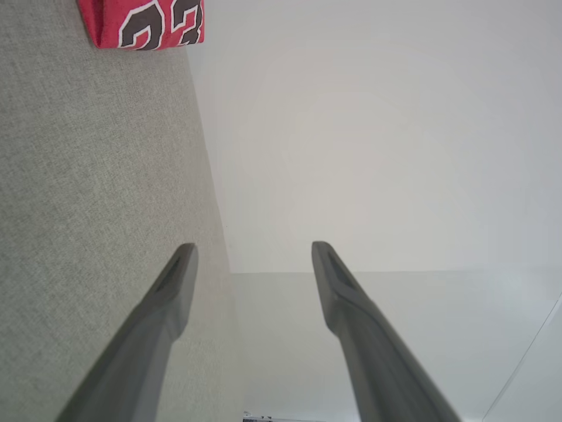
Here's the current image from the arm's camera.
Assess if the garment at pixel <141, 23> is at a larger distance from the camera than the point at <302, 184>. no
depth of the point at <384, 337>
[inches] 2.7
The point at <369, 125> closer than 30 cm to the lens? no
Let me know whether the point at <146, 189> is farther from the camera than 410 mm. no
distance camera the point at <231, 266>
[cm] 85.2
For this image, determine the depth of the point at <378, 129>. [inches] 25.0
